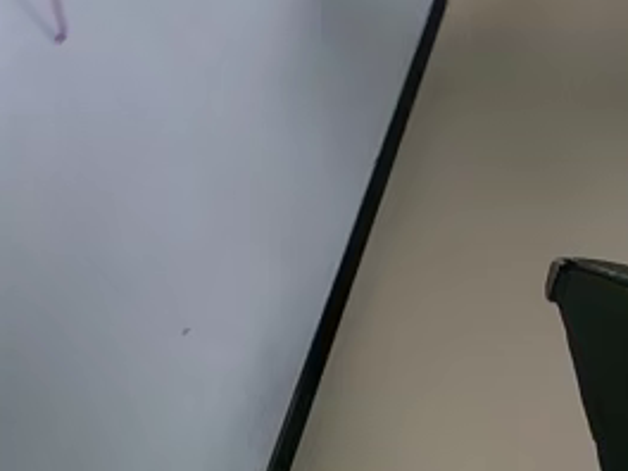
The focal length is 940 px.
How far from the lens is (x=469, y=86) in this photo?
264 millimetres

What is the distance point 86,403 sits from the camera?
166 millimetres

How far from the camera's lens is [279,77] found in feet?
0.733

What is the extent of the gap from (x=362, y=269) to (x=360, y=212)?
0.044ft

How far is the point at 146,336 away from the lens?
179 millimetres

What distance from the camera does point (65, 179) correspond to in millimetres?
180

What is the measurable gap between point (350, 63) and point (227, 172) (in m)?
0.053

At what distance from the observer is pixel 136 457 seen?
0.553 feet

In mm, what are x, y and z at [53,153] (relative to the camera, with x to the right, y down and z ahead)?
(-51, -16, 181)

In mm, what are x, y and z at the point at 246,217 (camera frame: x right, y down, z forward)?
(-15, -4, 203)

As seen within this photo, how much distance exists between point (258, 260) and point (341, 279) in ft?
0.071

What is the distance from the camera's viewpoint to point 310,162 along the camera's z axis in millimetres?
219

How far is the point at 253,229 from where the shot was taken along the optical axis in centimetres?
20.3

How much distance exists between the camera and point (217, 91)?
211mm

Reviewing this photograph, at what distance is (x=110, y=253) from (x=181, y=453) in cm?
4.0

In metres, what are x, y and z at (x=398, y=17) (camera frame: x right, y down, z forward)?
(0.022, -0.058, 0.255)
